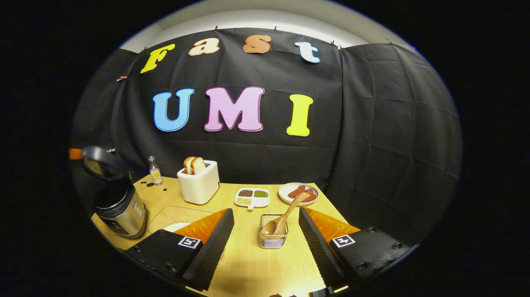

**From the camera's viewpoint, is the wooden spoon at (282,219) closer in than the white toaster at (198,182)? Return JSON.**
{"answer": true}

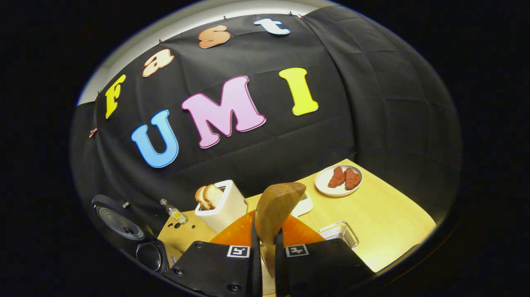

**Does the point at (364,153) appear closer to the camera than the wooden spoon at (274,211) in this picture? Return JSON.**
{"answer": false}

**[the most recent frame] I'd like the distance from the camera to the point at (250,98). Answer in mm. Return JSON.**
{"answer_mm": 612}

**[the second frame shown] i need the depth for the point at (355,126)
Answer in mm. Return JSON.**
{"answer_mm": 771}

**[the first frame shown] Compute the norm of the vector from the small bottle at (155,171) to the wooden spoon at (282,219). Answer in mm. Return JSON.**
{"answer_mm": 720}

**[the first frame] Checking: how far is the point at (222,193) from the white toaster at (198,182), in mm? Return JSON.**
{"answer_mm": 187}

